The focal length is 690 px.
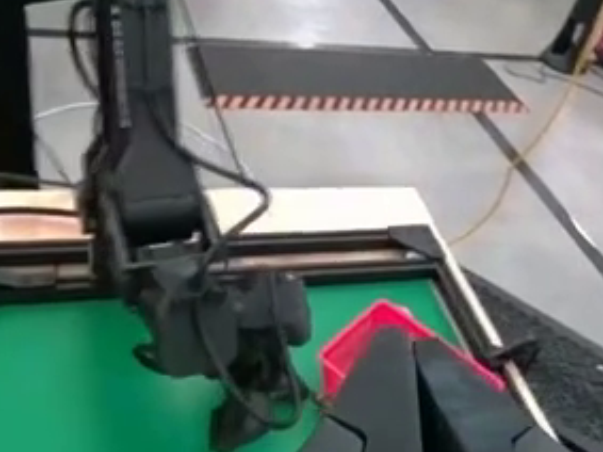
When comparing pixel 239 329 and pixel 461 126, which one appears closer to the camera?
pixel 239 329

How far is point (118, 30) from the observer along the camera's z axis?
56.7 centimetres

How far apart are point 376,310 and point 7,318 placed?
363 mm

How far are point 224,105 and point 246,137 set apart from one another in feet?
0.68

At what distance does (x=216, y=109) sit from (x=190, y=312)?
2134 millimetres

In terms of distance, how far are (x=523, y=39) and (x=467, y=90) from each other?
81.2 cm

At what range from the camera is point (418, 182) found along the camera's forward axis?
2496mm

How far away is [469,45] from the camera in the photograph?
11.293 ft

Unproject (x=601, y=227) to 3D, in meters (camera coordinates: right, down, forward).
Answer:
(1.115, 0.004, 2.494)

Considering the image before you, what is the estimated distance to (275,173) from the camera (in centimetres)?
237.2

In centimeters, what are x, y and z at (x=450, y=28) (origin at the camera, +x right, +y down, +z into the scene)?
(77.6, -101.8, 356.8)

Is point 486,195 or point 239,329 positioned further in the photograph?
point 486,195

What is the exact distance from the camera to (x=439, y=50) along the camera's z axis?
3341 millimetres

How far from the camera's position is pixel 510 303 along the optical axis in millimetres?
1232

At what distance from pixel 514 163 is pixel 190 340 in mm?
2384

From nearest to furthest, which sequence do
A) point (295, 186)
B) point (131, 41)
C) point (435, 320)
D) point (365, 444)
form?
point (365, 444), point (131, 41), point (435, 320), point (295, 186)

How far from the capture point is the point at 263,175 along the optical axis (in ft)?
7.70

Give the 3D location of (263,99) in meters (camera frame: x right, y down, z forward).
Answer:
(-0.143, -0.486, 2.698)

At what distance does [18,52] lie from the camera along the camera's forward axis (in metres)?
0.98

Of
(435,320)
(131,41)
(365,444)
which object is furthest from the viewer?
(435,320)

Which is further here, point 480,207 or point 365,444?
point 480,207

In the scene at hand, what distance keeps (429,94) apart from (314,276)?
2337 mm

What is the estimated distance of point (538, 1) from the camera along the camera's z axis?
416.1cm
